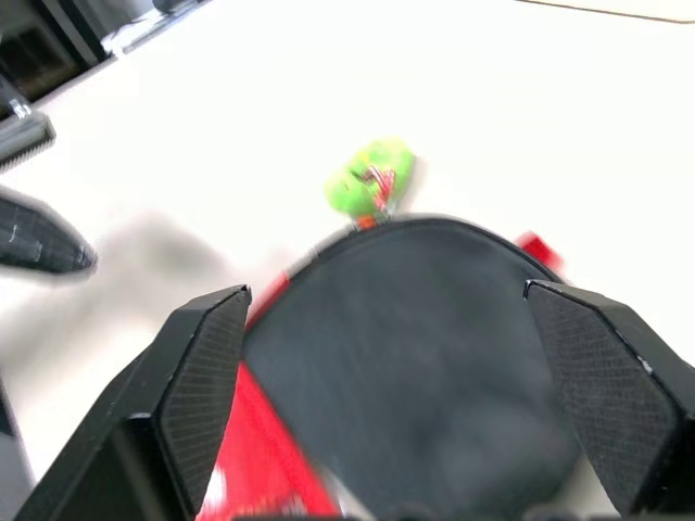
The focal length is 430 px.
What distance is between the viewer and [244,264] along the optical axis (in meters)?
0.289

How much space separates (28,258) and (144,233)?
16.7cm

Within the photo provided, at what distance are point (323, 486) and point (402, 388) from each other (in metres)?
0.055

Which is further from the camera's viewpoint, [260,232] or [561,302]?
[260,232]

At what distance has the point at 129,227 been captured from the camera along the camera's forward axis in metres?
0.344

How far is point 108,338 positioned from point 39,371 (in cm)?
5.0

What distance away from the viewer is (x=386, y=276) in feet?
0.775

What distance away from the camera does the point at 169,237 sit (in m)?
0.324

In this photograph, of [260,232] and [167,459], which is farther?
[260,232]

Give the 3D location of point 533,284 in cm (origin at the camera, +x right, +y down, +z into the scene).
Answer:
(4.7, 0.6, 10.5)

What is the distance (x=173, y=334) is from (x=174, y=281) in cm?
23.9

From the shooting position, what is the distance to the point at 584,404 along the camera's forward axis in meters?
0.081

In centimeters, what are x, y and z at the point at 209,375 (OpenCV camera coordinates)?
(-2.4, 2.1, 7.7)

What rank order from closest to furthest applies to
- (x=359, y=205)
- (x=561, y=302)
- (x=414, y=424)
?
(x=561, y=302)
(x=414, y=424)
(x=359, y=205)

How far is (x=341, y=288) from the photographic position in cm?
24.0

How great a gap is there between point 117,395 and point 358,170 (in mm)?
235

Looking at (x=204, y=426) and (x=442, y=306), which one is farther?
(x=442, y=306)

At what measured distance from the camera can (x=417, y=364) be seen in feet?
0.672

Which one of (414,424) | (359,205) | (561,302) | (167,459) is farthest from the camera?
(359,205)

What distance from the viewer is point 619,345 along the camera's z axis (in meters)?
0.071

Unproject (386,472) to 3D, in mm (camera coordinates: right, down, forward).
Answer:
(19, 91, 182)

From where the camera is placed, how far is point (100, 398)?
0.205 feet
